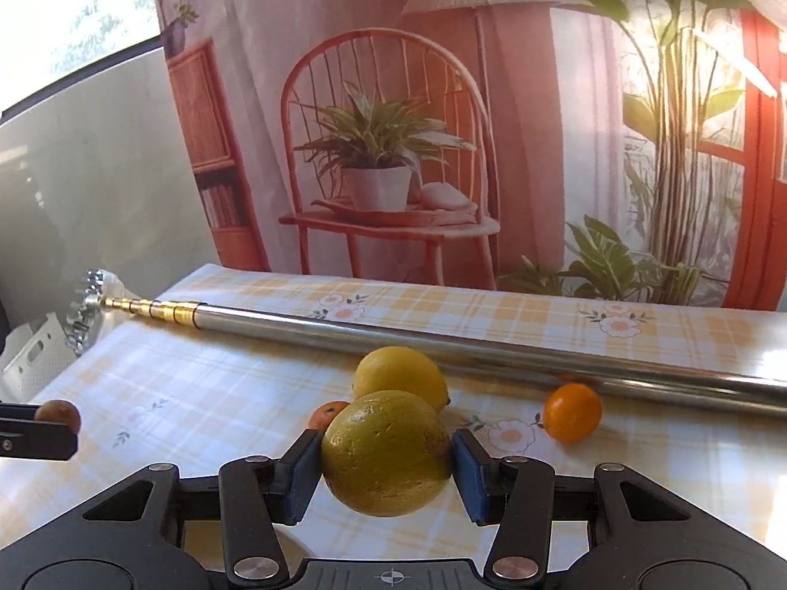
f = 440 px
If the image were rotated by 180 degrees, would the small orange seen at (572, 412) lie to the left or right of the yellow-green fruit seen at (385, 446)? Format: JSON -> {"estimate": "left"}
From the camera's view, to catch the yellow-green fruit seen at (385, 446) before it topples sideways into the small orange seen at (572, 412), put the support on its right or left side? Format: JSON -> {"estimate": "right"}
